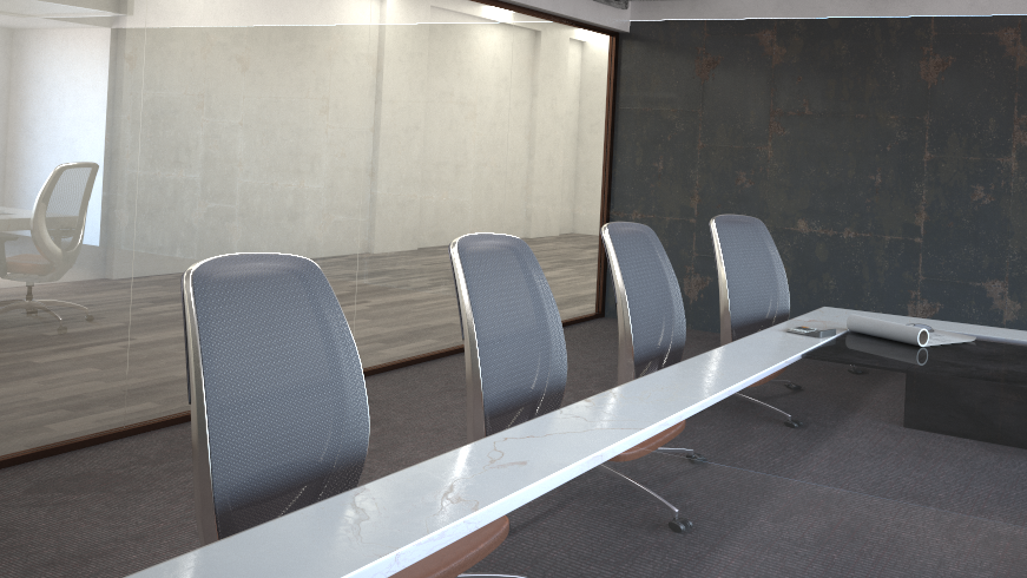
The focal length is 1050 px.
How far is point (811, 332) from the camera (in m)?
4.161
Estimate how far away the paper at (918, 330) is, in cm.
425.5
